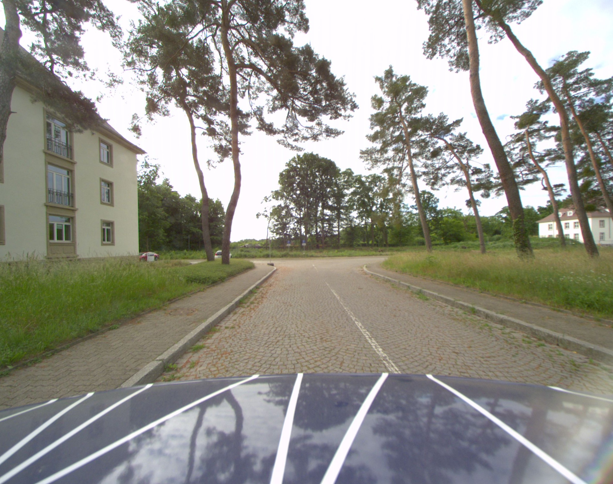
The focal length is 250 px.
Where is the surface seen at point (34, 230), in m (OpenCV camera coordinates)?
(-17.22, -0.71, 15.51)

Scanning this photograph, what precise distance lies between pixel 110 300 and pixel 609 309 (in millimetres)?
10142

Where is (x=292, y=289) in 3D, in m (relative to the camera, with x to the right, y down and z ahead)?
(-0.57, 1.95, 10.17)

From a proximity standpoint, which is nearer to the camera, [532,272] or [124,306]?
[124,306]

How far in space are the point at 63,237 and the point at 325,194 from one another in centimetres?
5732

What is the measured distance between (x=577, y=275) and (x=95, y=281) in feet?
39.9

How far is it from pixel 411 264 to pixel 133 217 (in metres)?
25.9

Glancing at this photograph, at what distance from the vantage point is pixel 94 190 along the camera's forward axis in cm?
2023

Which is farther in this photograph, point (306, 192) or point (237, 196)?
point (306, 192)

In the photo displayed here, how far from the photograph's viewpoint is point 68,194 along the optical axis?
59.4 ft

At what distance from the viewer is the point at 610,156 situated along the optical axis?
33991mm

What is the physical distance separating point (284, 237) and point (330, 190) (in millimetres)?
18149

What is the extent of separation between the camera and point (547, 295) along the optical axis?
6290 millimetres

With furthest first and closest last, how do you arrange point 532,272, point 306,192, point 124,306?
point 306,192
point 532,272
point 124,306

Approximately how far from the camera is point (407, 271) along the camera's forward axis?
13535 mm

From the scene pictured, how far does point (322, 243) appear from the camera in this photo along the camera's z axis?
7369 centimetres

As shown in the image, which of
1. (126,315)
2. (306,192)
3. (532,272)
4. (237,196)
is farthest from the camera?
(306,192)

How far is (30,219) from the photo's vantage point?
50.2 ft

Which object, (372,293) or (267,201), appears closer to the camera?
(372,293)

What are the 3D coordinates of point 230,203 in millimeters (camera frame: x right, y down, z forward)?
(-4806, -2432, 15909)

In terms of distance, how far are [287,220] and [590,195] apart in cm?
5930

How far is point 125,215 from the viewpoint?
23857 mm

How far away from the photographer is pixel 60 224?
17.4 m
